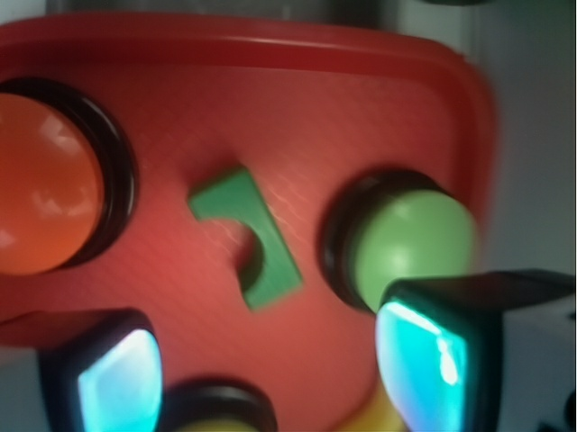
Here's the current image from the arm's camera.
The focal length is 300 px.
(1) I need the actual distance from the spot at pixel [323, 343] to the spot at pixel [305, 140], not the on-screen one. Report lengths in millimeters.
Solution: about 127 mm
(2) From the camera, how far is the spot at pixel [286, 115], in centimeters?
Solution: about 15.0 cm
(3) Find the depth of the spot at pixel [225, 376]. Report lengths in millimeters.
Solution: about 180 mm
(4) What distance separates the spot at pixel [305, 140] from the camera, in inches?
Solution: about 6.1 in
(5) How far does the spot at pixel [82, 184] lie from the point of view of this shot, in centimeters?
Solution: about 10.6 cm
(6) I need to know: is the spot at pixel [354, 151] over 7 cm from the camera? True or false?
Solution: true
